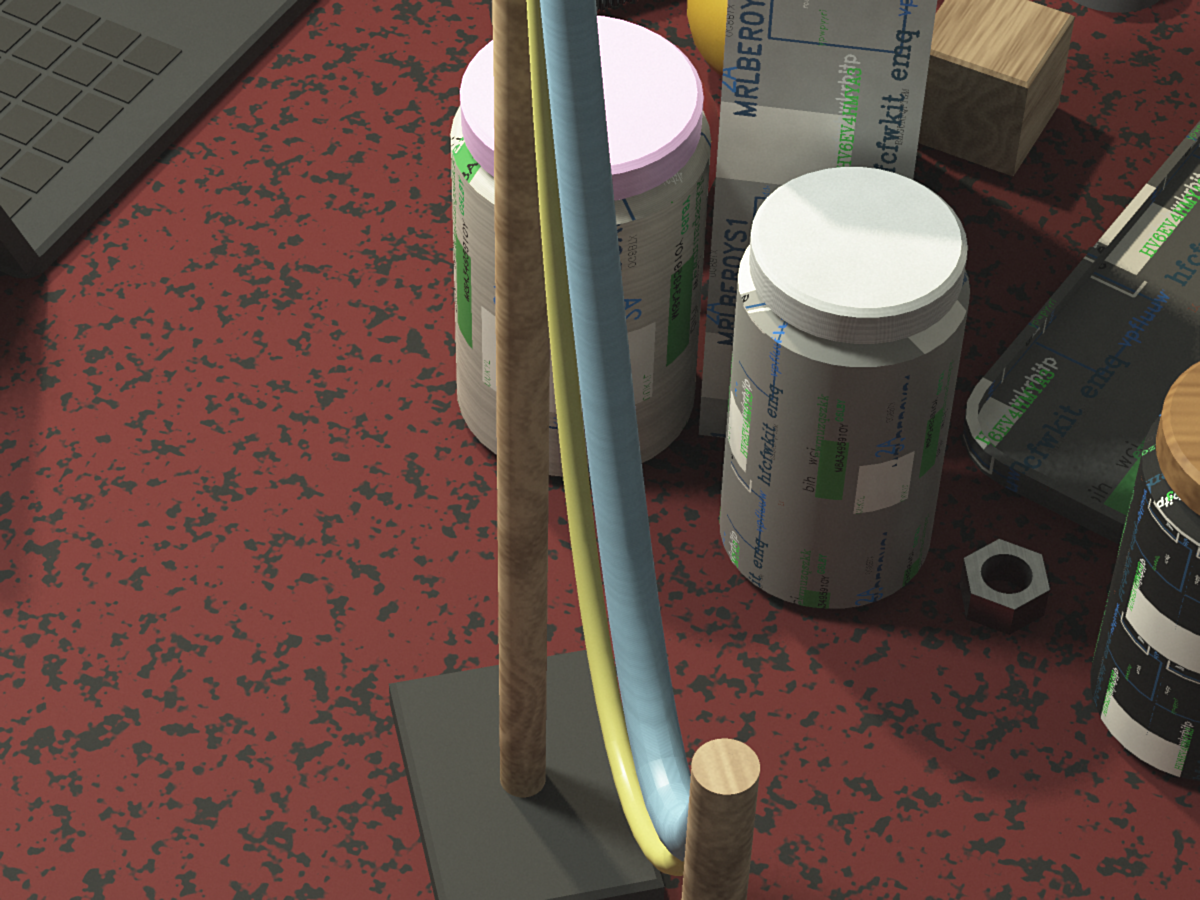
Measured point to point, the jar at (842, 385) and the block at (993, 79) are 240 mm apart.
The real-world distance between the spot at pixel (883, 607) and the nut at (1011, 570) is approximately 44 mm.
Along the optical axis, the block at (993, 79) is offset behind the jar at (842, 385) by 197 mm.
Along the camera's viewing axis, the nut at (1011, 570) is 956 mm out.
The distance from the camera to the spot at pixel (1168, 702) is 880 mm.
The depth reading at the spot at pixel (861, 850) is 888 mm.
